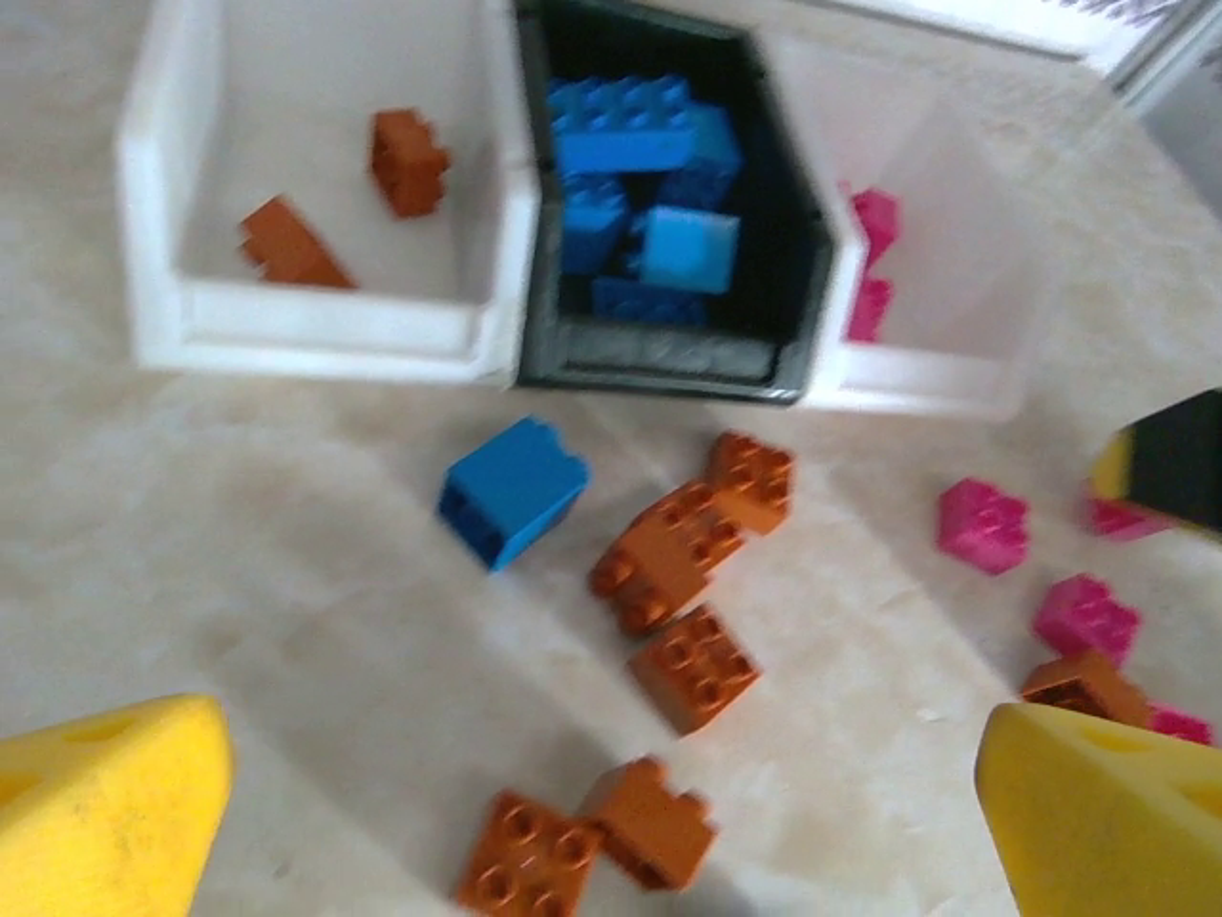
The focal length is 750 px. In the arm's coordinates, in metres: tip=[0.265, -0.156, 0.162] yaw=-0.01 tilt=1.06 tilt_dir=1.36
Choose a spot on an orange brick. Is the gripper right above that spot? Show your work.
Orange brick: at (659, 835)
Where the gripper would land: (424, 852)
Error right in the image ≈ 0.060 m
Error up in the image ≈ 0.005 m
Image right, in the arm's axes = (cos(yaw), sin(yaw)) = (cos(-0.01), sin(-0.01)) = (1.000, -0.010)
Image up, in the arm's axes = (-sin(yaw), cos(yaw)) = (0.010, 1.000)
Move = error right · image right + error up · image up = 0.060 · (1.000, -0.010) + 0.005 · (0.010, 1.000) = (0.060, 0.004) m
New position = tip + move = (0.265, -0.156) + (0.060, 0.004) = (0.325, -0.152) m
Length of the move = √(0.060² + 0.004²) = 0.060 m
Lined up (within 0.02 m)? 0.060 ≥ 0.02, so no
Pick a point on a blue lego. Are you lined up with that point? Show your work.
Blue lego: at (520, 482)
Where the gripper would land: (424, 852)
Error right in the image ≈ 0.013 m
Error up in the image ≈ 0.108 m
Image right, in the arm's axes = (cos(yaw), sin(yaw)) = (cos(-0.01), sin(-0.01)) = (1.000, -0.010)
Image up, in the arm's axes = (-sin(yaw), cos(yaw)) = (0.010, 1.000)
Move = error right · image right + error up · image up = 0.013 · (1.000, -0.010) + 0.108 · (0.010, 1.000) = (0.014, 0.108) m
New position = tip + move = (0.265, -0.156) + (0.014, 0.108) = (0.279, -0.048) m
Length of the move = √(0.014² + 0.108²) = 0.109 m
Lined up (within 0.02 m)? 0.109 ≥ 0.02, so no
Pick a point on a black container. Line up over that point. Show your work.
Black container: at (749, 354)
Where the gripper would land: (424, 852)
Error right in the image ≈ 0.098 m
Error up in the image ≈ 0.179 m
Image right, in the arm's axes = (cos(yaw), sin(yaw)) = (cos(-0.01), sin(-0.01)) = (1.000, -0.010)
Image up, in the arm's axes = (-sin(yaw), cos(yaw)) = (0.010, 1.000)
Move = error right · image right + error up · image up = 0.098 · (1.000, -0.010) + 0.179 · (0.010, 1.000) = (0.100, 0.178) m
New position = tip + move = (0.265, -0.156) + (0.100, 0.178) = (0.365, 0.022) m
Length of the move = √(0.100² + 0.178²) = 0.204 m
Lined up already (within 0.02 m)? 0.204 ≥ 0.02, so no
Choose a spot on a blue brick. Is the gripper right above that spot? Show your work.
Blue brick: at (701, 182)
Where the gripper would land: (424, 852)
Error right in the image ≈ 0.079 m
Error up in the image ≈ 0.268 m
Image right, in the arm's axes = (cos(yaw), sin(yaw)) = (cos(-0.01), sin(-0.01)) = (1.000, -0.010)
Image up, in the arm's axes = (-sin(yaw), cos(yaw)) = (0.010, 1.000)
Move = error right · image right + error up · image up = 0.079 · (1.000, -0.010) + 0.268 · (0.010, 1.000) = (0.082, 0.267) m
New position = tip + move = (0.265, -0.156) + (0.082, 0.267) = (0.347, 0.111) m
Length of the move = √(0.082² + 0.267²) = 0.279 m
Lined up (within 0.02 m)? 0.279 ≥ 0.02, so no
